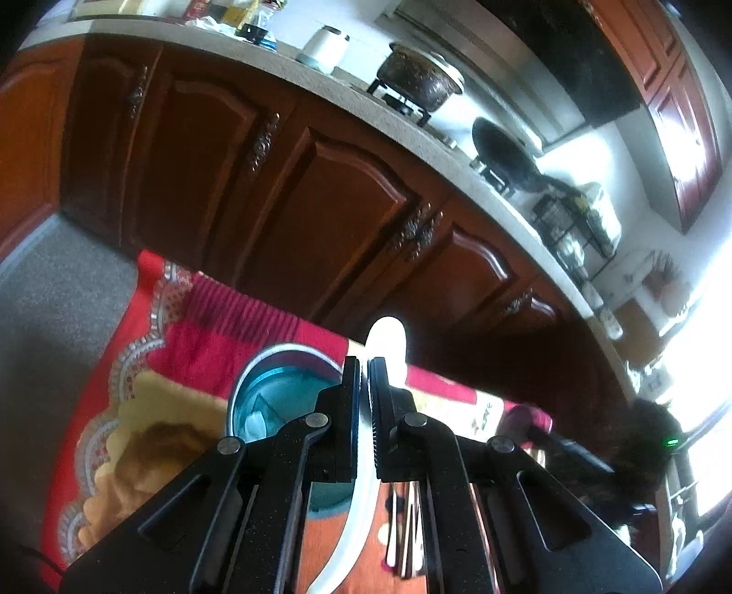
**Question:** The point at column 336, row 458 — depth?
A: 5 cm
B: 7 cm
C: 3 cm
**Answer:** B: 7 cm

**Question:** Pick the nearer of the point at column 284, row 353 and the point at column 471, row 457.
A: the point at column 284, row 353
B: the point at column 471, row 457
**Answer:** B: the point at column 471, row 457

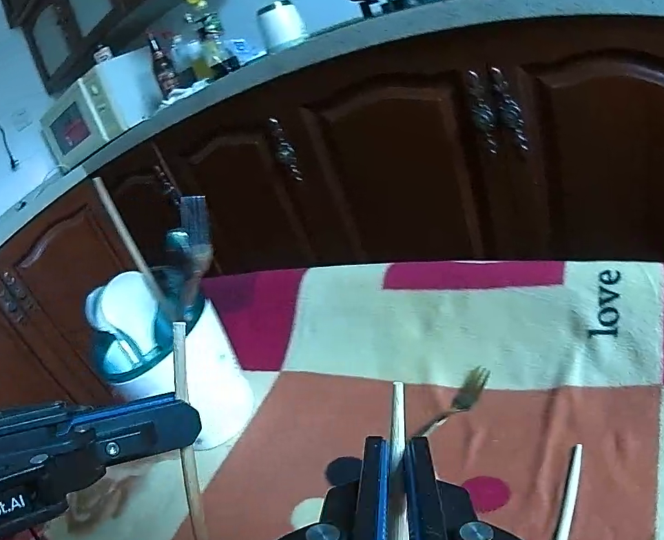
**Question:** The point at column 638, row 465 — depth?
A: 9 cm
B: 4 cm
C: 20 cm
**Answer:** C: 20 cm

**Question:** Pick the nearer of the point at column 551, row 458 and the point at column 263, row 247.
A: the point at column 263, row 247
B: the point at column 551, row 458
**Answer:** B: the point at column 551, row 458

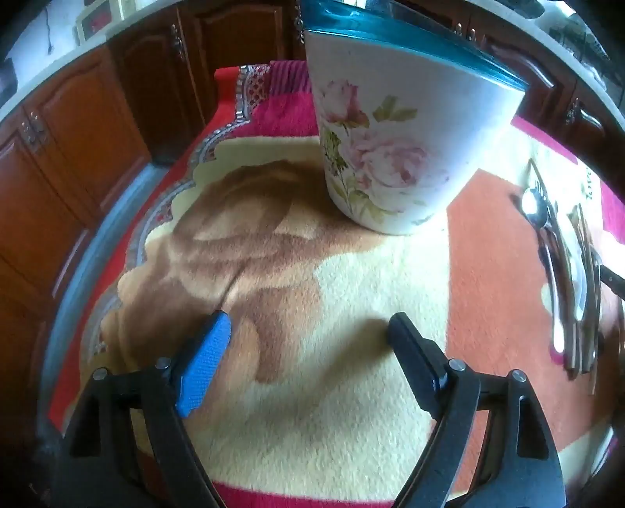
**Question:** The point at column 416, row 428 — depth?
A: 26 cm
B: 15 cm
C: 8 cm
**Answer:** C: 8 cm

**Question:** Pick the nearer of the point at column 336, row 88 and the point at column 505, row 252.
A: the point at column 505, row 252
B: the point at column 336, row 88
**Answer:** B: the point at column 336, row 88

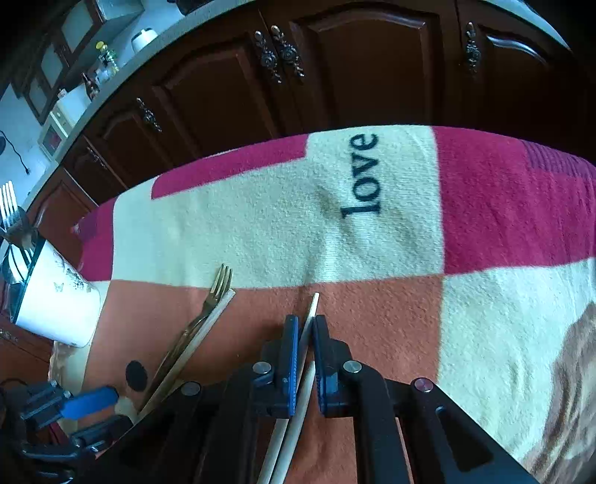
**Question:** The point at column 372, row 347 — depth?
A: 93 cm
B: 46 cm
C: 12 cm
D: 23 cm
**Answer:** C: 12 cm

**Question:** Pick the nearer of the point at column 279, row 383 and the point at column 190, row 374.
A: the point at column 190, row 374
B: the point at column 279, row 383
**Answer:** B: the point at column 279, row 383

